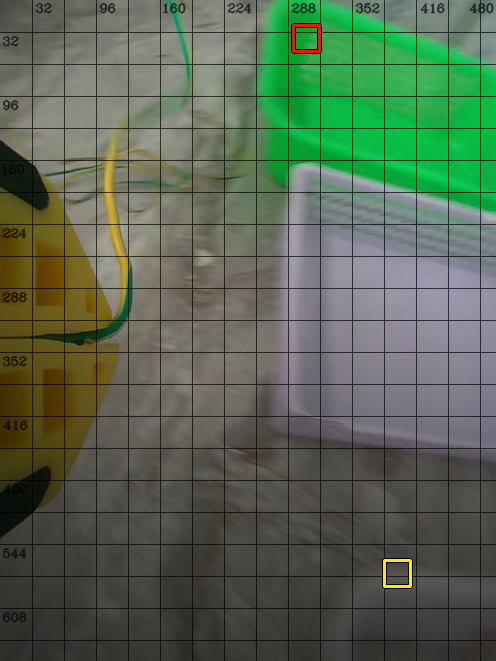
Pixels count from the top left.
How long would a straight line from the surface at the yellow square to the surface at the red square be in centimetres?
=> Approximately 59.7 cm.
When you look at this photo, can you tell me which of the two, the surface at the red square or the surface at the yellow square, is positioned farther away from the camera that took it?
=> The surface at the red square.
